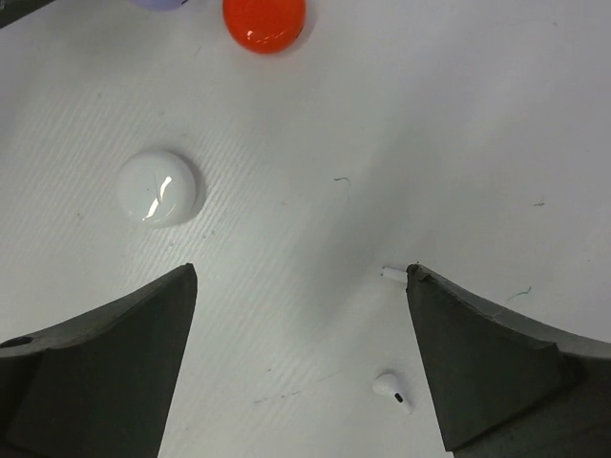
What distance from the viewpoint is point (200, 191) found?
0.796 ft

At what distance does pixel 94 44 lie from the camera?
0.236 meters

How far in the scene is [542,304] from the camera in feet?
0.778

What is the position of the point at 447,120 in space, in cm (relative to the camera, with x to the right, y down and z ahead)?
(8.8, -6.8, 22.9)

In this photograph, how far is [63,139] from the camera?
244 millimetres

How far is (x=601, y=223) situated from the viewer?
23.0cm

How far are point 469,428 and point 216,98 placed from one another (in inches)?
8.61

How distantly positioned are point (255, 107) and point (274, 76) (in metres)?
0.022

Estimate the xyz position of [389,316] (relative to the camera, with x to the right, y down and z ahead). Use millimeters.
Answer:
(55, 56, 244)

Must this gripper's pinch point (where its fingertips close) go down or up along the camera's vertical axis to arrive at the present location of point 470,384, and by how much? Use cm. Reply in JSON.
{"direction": "down", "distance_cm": 2.2}

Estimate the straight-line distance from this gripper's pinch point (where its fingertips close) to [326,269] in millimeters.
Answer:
95

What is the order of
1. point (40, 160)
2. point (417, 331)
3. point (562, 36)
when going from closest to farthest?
point (417, 331)
point (562, 36)
point (40, 160)

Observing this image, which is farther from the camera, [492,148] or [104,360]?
[492,148]

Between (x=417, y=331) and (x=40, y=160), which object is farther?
(x=40, y=160)

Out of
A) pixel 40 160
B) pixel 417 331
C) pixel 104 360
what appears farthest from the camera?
pixel 40 160

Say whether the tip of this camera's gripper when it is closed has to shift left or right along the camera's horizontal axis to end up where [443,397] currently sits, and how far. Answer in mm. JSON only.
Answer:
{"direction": "right", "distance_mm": 43}

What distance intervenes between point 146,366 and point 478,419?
0.286ft

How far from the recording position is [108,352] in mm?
83

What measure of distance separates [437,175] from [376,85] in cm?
6.7

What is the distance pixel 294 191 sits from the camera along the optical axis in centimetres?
23.9

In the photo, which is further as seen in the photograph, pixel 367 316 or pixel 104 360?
pixel 367 316

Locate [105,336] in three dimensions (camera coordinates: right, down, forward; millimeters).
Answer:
(-44, 23, 81)

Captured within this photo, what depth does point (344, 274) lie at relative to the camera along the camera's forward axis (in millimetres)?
242

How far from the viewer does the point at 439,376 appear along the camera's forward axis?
0.376 feet

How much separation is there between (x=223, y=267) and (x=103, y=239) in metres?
0.084

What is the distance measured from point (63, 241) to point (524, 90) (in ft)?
1.028

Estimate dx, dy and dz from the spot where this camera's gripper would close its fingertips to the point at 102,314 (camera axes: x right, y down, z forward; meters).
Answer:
(-0.049, 0.004, -0.056)
